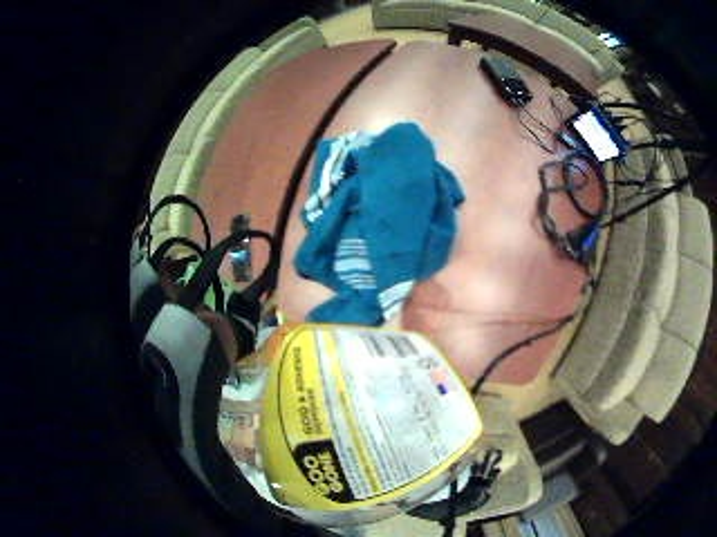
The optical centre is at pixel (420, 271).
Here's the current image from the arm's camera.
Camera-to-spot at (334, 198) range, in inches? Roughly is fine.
9
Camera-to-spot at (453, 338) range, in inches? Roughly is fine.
12
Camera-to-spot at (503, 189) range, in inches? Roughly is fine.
11
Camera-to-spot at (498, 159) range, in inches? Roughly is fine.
10
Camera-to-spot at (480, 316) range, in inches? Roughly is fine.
11
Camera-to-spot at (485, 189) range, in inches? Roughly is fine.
11
